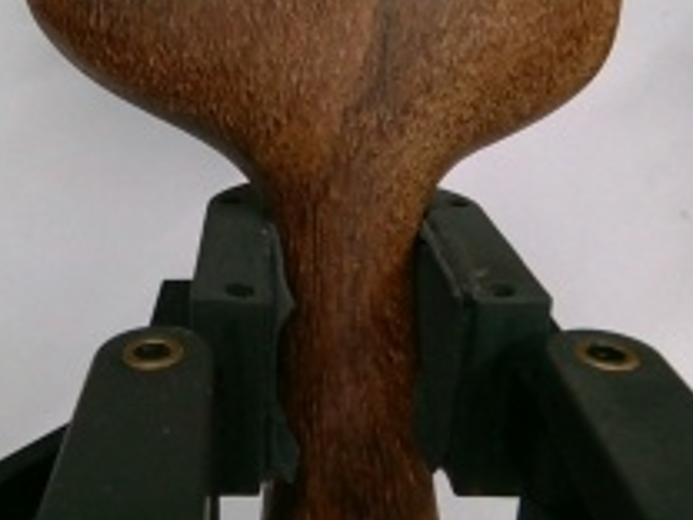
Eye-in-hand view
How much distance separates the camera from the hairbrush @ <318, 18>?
77 mm.
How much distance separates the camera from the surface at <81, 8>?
75 mm.
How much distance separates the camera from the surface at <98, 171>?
247 mm.
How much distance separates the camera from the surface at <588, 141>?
312 mm.
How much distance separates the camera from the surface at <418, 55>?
78 mm.
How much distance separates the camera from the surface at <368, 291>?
80 mm.
